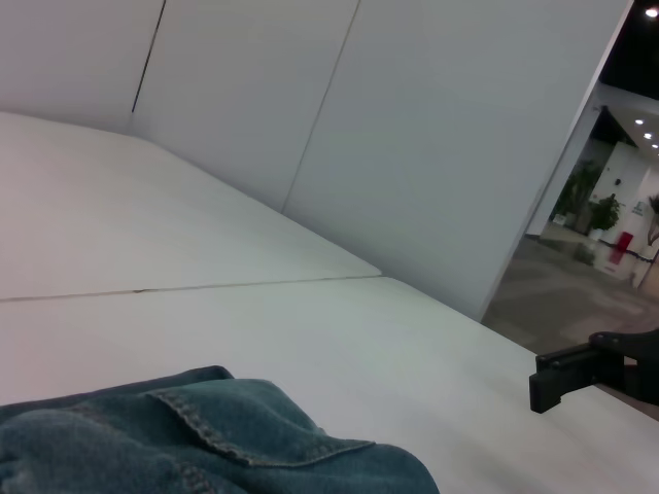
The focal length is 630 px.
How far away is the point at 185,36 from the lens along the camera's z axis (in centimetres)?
114.2

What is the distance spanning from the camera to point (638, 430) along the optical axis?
2.170 ft

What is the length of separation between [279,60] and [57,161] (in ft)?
1.34

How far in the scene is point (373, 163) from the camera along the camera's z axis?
3.183 ft

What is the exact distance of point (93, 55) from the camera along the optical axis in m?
1.05

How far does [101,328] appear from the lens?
0.45 meters

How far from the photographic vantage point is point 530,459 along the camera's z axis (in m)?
0.50

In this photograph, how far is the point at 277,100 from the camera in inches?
41.89

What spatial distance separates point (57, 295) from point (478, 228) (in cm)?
58.1

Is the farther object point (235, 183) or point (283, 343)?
point (235, 183)

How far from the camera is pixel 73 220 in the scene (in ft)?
2.10

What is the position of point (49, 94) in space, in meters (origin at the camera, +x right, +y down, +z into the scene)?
(-0.439, -0.252, 1.020)

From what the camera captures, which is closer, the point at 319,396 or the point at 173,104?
the point at 319,396

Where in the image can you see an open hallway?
(556, 283)

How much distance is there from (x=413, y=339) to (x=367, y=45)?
513 mm

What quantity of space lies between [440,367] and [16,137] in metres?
0.65

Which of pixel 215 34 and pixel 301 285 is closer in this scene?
pixel 301 285

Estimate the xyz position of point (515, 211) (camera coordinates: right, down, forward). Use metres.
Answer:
(0.259, -0.053, 0.848)
